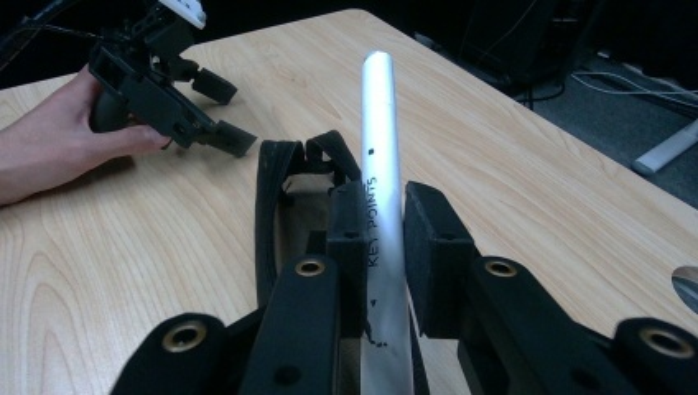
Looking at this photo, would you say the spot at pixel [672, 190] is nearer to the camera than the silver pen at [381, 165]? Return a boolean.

false

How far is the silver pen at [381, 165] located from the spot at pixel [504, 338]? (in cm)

about 6.7 centimeters

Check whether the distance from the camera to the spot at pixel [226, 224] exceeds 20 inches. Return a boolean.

false

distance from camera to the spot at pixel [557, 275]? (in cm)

about 26.5 centimeters

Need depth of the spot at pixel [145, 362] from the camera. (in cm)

about 5.3 centimeters

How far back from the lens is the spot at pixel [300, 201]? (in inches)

about 11.7 inches

